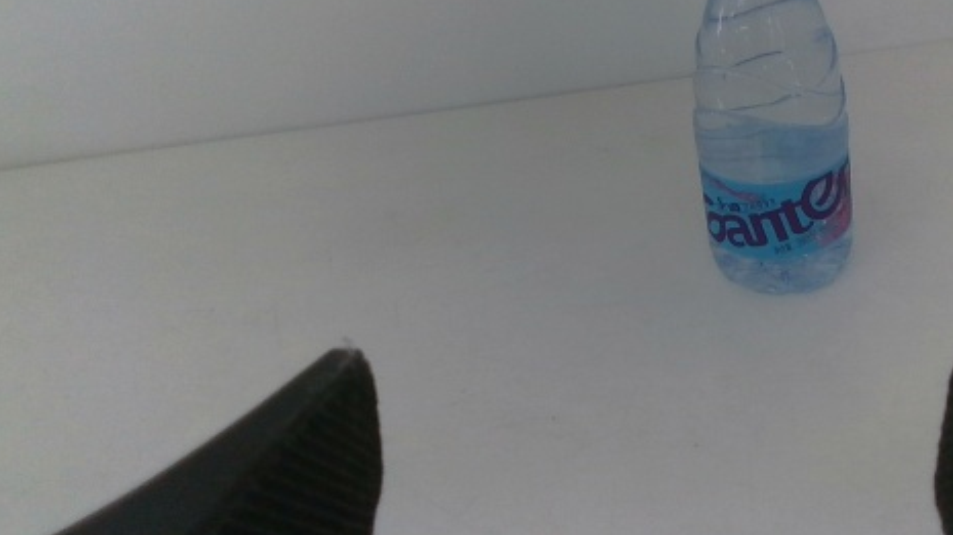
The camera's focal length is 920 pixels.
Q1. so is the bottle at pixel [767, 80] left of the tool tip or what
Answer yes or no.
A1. no

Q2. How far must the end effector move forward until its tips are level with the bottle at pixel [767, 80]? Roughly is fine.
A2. ~26 cm

